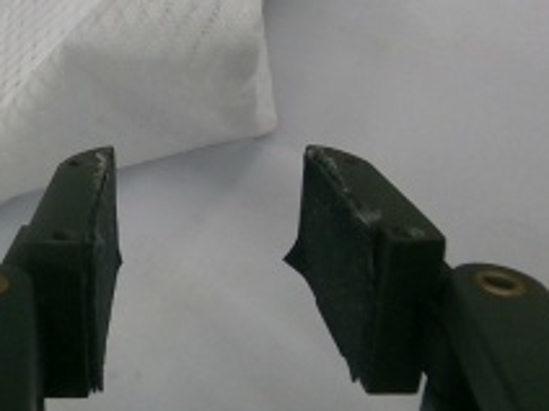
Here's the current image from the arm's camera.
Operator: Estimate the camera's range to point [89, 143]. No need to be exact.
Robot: ~0.18 m
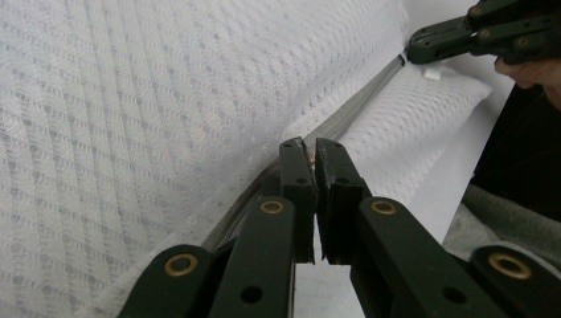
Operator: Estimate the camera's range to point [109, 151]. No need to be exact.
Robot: ~0.11 m
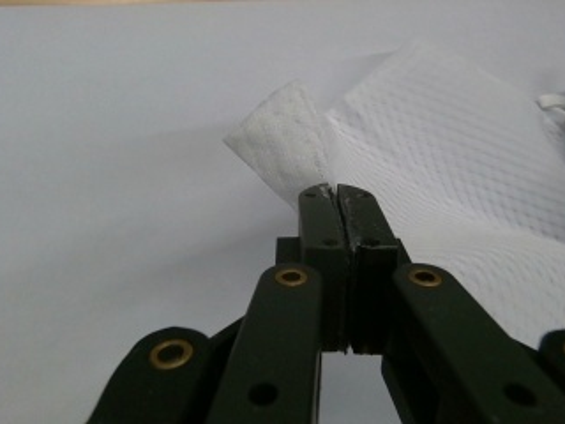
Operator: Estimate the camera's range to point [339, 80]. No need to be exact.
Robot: ~0.24 m
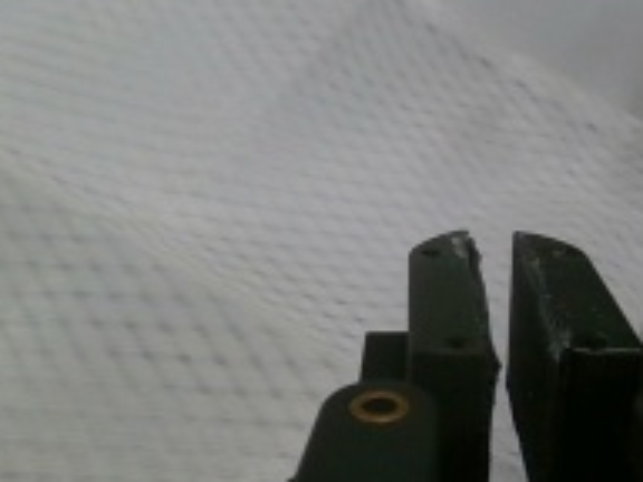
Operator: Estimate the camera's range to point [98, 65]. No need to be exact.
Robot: ~0.21 m
